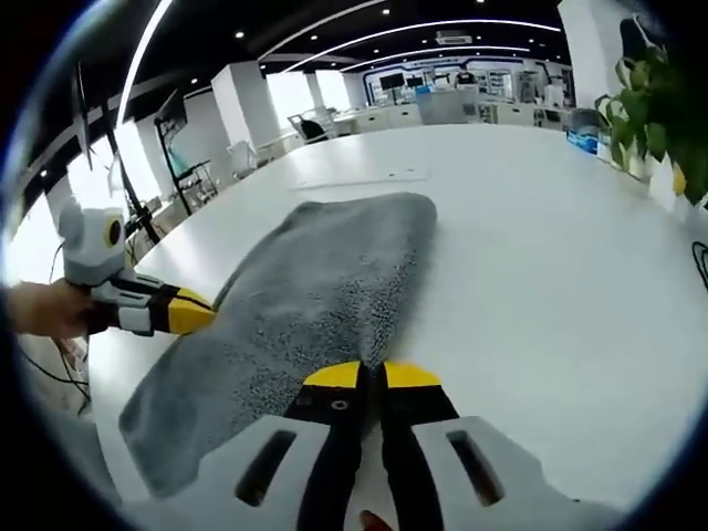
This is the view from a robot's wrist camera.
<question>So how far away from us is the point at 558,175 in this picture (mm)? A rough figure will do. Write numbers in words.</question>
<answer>two hundred sixty-five millimetres</answer>
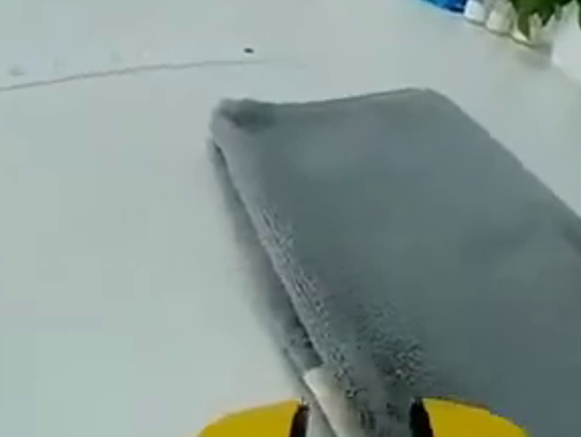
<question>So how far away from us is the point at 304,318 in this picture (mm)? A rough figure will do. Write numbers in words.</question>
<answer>one hundred fifty-one millimetres</answer>
